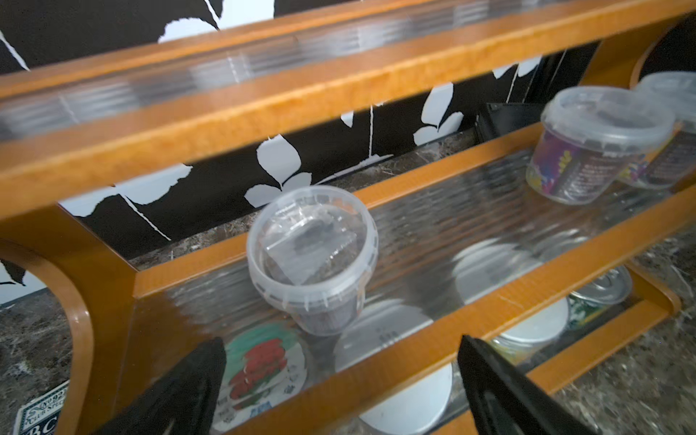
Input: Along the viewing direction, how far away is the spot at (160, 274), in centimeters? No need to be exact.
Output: 19 cm
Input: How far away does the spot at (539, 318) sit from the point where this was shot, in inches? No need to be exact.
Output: 7 in
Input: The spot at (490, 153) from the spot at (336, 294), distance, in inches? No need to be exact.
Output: 9 in
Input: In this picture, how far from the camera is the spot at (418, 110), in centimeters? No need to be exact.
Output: 52 cm
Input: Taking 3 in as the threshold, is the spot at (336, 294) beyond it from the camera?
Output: yes
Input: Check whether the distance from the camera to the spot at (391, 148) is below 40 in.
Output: yes
